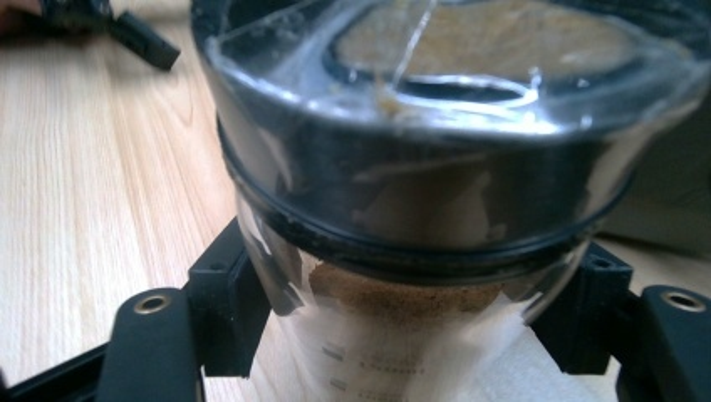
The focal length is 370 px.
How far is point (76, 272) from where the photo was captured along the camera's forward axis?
13.8 cm

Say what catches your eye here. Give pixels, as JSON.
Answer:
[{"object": "jar", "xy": [420, 208]}]

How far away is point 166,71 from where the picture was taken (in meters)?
0.238
